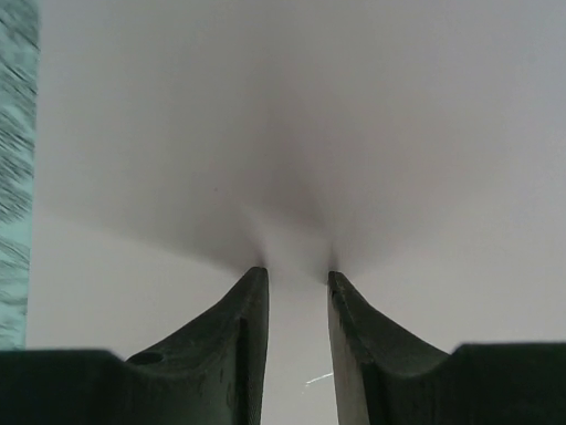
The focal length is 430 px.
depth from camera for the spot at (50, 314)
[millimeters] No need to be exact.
It's roughly 153mm from the lens.
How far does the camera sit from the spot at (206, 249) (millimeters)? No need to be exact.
Looks like 142mm.
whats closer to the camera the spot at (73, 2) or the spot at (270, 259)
That would be the spot at (73, 2).
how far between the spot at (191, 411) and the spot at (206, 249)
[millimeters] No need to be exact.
About 92mm.
